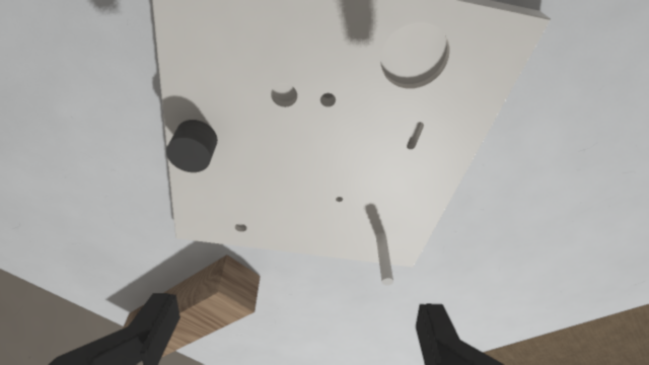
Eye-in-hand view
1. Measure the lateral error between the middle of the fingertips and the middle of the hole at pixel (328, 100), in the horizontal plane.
about 5 centimetres
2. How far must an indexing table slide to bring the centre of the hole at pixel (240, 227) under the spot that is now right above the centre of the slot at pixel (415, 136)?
about 14 centimetres
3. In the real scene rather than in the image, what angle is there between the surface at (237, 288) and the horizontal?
about 90 deg
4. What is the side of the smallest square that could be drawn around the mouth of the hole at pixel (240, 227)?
about 1 centimetre
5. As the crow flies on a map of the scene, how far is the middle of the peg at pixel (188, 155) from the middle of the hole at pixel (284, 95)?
about 6 centimetres
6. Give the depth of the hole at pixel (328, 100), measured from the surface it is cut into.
about 1 centimetre
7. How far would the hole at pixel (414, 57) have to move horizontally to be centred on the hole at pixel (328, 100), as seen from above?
about 5 centimetres
